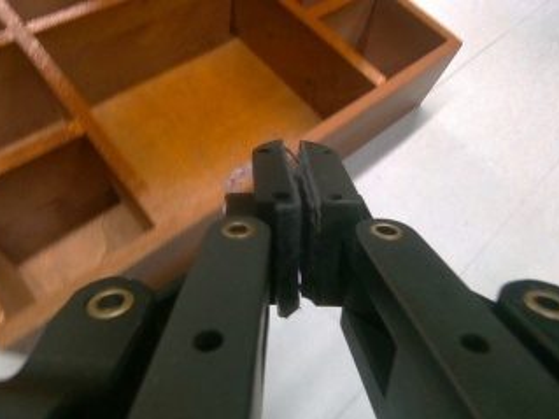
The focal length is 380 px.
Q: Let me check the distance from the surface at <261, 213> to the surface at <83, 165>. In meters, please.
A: Around 0.116 metres, point to point.
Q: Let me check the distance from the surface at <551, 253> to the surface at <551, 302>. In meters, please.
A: Around 0.192 metres, point to point.
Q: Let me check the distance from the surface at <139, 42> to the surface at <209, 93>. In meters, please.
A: Around 0.049 metres, point to point.
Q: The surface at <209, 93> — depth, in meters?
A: It's 0.236 metres away.
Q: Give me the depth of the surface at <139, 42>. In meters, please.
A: Looks like 0.217 metres.
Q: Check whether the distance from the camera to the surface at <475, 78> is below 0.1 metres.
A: no
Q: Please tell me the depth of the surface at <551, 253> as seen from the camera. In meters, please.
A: 0.223 metres, roughly.
